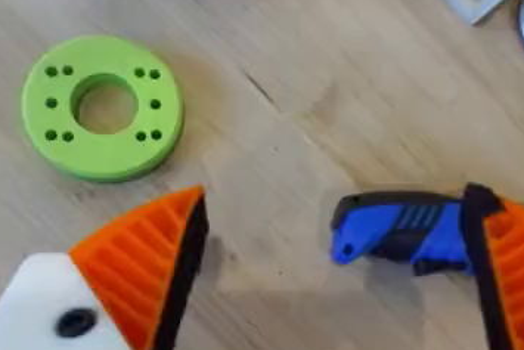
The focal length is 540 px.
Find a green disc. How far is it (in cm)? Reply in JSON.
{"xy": [90, 61], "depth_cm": 32.1}
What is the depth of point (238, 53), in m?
0.367
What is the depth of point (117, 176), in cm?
31.5
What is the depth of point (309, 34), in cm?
38.5
